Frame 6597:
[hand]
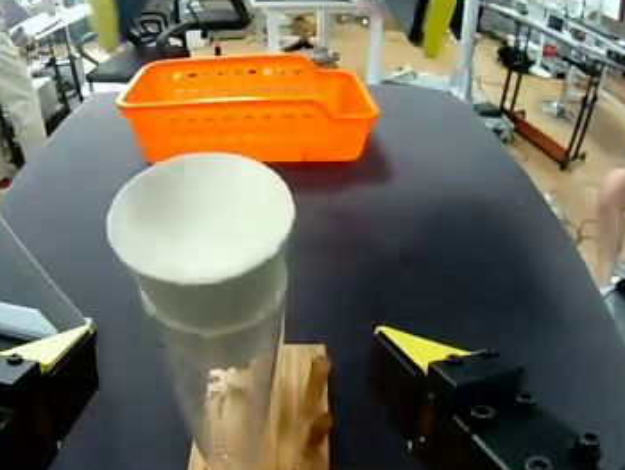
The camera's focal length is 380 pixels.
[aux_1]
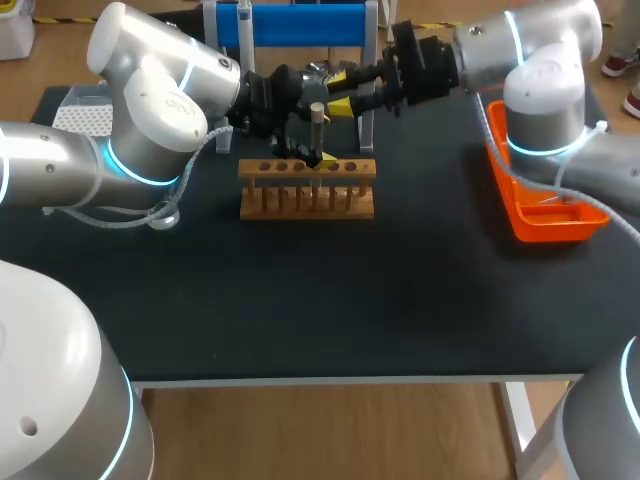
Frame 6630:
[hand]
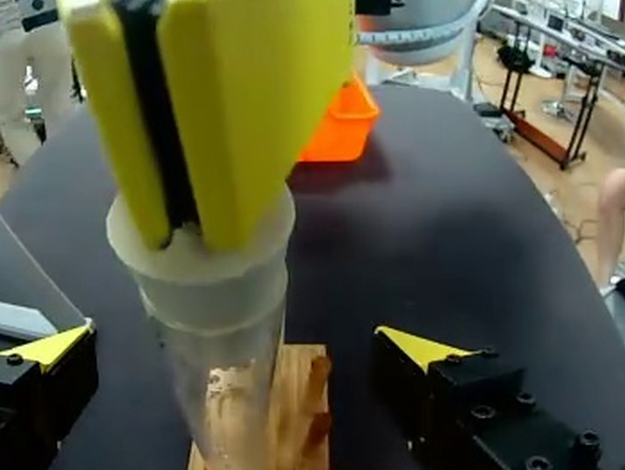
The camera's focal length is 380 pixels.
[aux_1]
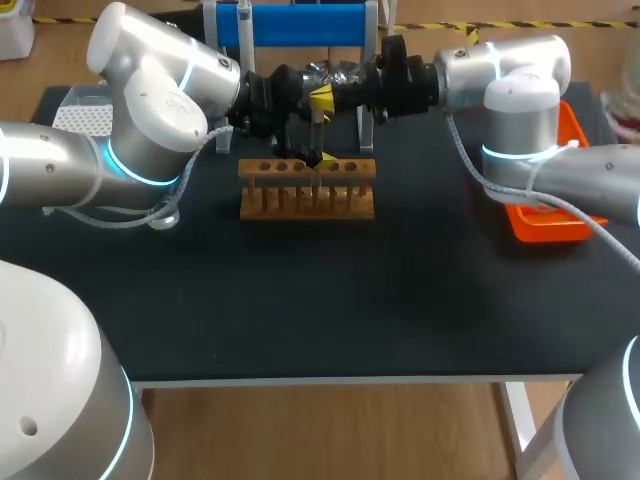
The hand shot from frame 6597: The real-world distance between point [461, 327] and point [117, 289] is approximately 28.8 centimetres.
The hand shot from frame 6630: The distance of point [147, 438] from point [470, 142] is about 51.8 centimetres.
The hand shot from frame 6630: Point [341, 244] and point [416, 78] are 242.6 centimetres apart.
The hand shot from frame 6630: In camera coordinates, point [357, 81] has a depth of 47.5 centimetres.
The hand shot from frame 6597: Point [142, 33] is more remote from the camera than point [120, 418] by 152.8 centimetres.
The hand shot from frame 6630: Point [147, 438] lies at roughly 20.7 centimetres from the camera.
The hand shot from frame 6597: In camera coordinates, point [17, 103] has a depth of 118.1 centimetres.
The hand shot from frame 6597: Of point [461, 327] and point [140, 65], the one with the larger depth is point [140, 65].
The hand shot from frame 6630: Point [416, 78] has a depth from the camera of 241.1 centimetres.
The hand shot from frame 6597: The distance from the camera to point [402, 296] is 31.2 centimetres.
